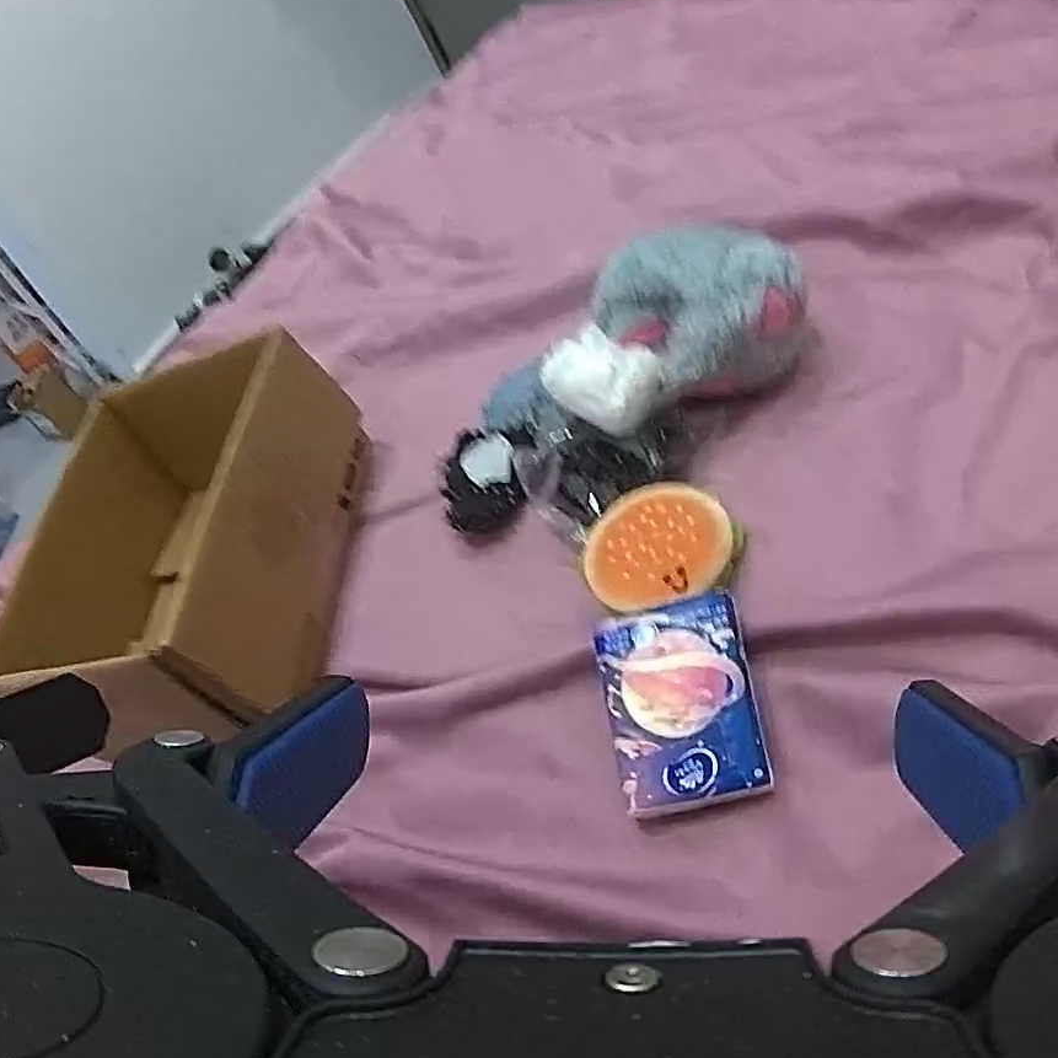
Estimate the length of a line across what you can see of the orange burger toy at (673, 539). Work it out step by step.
Real span ≈ 6.2 cm
Edges: (581, 568), (736, 521)
Span in pixels = √((736 − 581)² + (568 − 521)²) = 162 px
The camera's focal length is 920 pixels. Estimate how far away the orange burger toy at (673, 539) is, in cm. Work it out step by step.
Depth = focal length × real span / span in pixels = 920 × 6.2 / 162 = 35.2 cm
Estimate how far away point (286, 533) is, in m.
0.41
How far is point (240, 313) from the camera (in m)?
0.66
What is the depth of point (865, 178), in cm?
47.6
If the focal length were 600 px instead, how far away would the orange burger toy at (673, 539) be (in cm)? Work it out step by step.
Depth = focal length × real span / span in pixels = 600 × 6.2 / 162 = 23.0 cm
